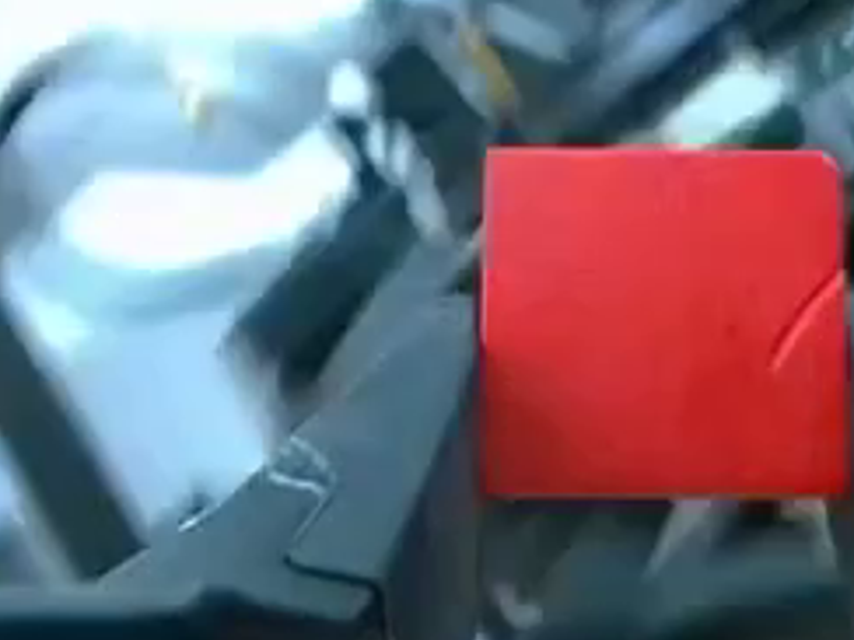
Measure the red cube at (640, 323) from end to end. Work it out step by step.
True size ≈ 3.0 cm
Opposite edges: (481, 323), (845, 323)
Apparent size = 845 - 481 = 364 px
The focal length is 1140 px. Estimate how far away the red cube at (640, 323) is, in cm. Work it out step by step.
Depth = focal length × true size / apparent size = 1140 × 3.0 / 364 = 9.4 cm
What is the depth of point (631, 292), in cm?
9.4
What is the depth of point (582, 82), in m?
4.87
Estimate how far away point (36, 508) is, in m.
0.59
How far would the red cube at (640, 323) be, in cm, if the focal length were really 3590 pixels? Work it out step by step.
Depth = focal length × true size / apparent size = 3590 × 3.0 / 364 = 29.6 cm
